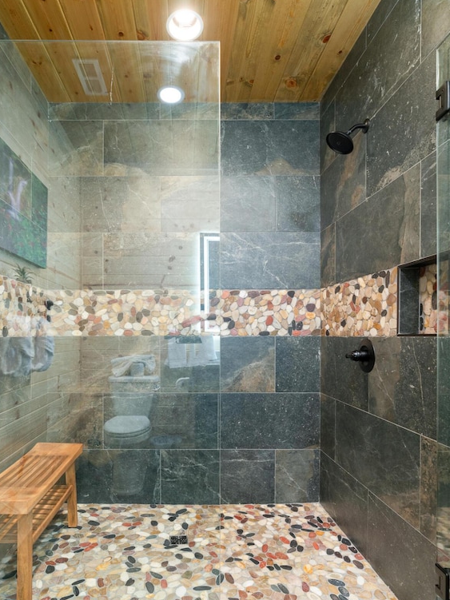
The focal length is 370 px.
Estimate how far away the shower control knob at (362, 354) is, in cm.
164.6
